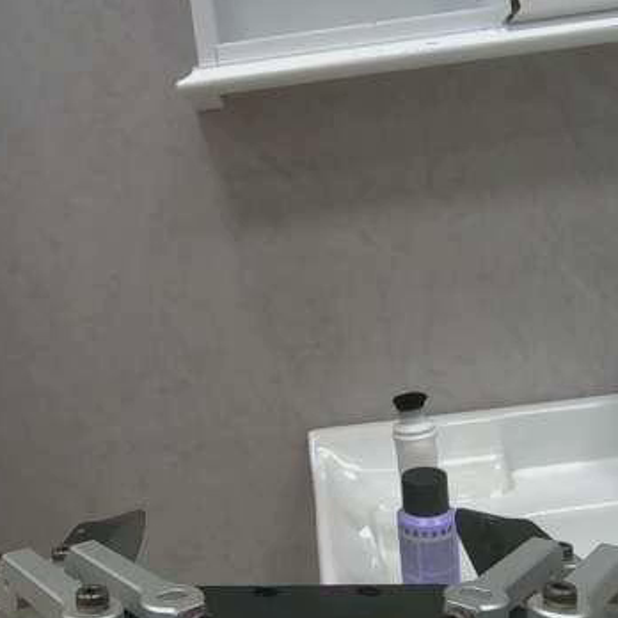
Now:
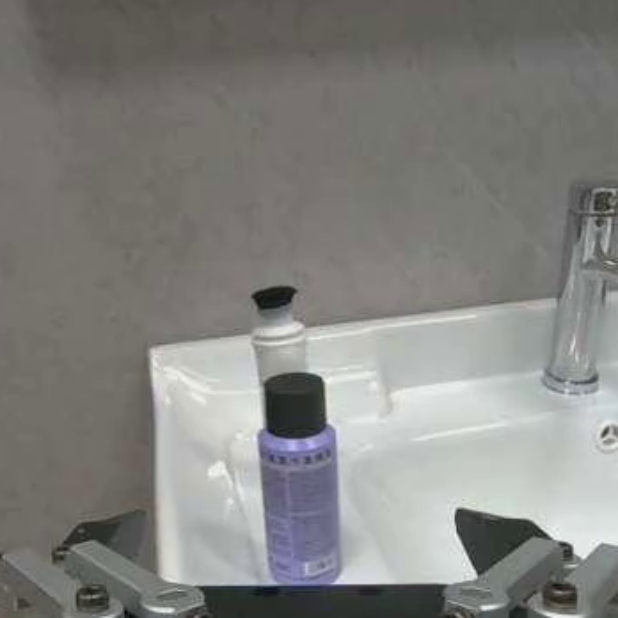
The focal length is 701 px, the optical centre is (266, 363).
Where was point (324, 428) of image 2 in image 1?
[447, 510]
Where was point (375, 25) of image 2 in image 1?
[494, 170]
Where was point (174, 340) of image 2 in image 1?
[329, 425]
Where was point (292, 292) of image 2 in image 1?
[424, 397]
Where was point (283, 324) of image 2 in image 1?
[417, 423]
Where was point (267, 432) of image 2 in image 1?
[403, 511]
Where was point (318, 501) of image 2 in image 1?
[443, 564]
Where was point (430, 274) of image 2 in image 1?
[548, 369]
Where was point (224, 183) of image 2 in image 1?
[369, 300]
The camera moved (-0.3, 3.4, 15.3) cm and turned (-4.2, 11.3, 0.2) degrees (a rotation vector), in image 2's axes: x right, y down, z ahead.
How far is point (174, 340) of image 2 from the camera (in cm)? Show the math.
In image 1: (329, 425)
Lens distortion: small
Corrected for the turn = (329, 425) rotated by (4.2, -11.3, -0.2) degrees = (190, 373)
Disparity in y = 373 - 340 = 33 px
Pixels from centre = 373 - 363 = 10 px
Depth = (focal length * move down - pixels from centre * move ahead) / disparity = (701 * 3.4 - 10 * 15.3) / 33 = (2383.4 - 153) / 33 = 2230.4 / 33 = 67.6 cm
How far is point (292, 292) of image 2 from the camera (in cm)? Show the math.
In image 1: (424, 397)
Lens distortion: small
Corrected for the turn = (424, 397) rotated by (4.2, -11.3, -0.2) degrees = (283, 345)
Disparity in y = 345 - 292 = 53 px
Pixels from centre = 345 - 363 = -18 px
Depth = (focal length * move down - pixels from centre * move ahead) / disparity = (701 * 3.4 - (-18) * 15.3) / 53 = (2383.4 - (-275.4)) / 53 = 2658.8 / 53 = 50.2 cm
